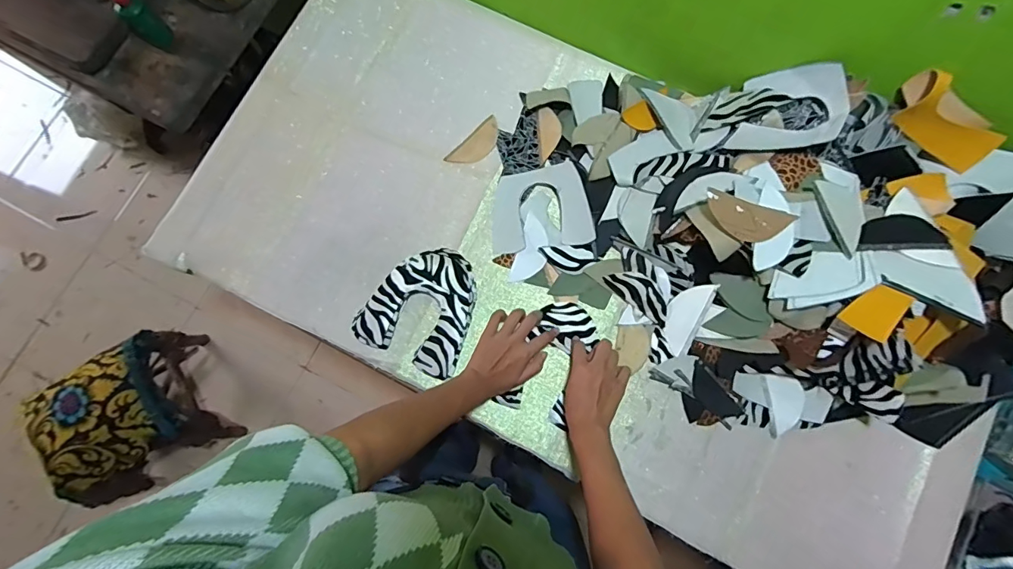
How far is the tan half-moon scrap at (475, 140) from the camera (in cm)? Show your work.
Endpoints: (446, 162), (494, 116)
Actual span ≈ 10.6 cm
Span in the image = √((494 - 446)² + (162 - 116)²) = 66 px
Focal length ≈ 460 px
Depth = focal length · actual span / span in the image = 460 · 10.6 / 66 = 73.9 cm
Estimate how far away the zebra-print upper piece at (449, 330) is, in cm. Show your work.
Endpoints: (466, 259), (414, 366)
Actual span ≈ 17.4 cm
Span in the image = √((466 - 414)² + (366 - 259)²) = 119 px
Depth = focal length · actual span / span in the image = 460 · 17.4 / 119 = 67.3 cm
